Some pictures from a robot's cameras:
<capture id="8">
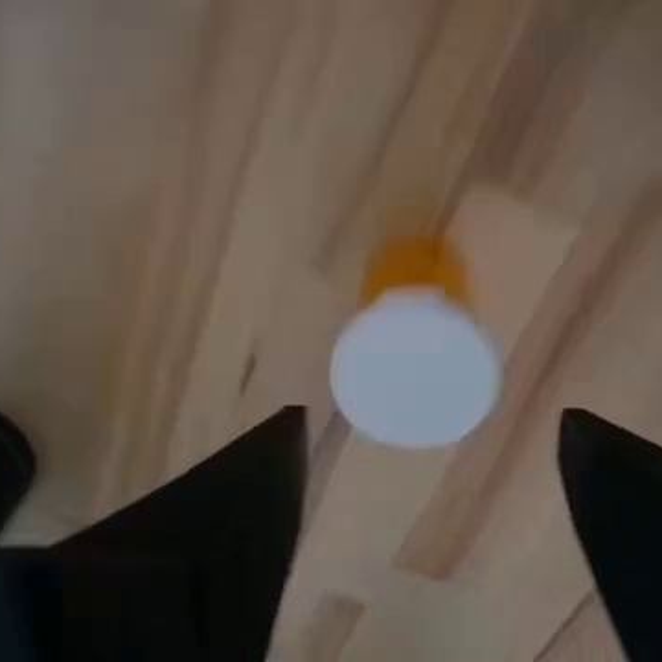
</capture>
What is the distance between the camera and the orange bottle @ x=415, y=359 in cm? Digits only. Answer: 14.8
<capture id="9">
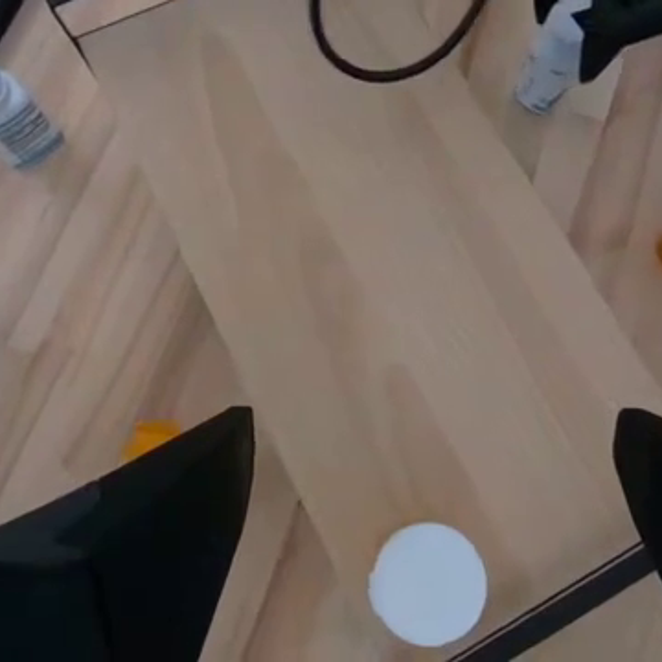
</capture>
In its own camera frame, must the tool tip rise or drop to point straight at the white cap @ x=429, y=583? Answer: down
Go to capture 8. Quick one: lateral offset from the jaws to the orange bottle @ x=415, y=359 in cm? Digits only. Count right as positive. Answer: -0.4
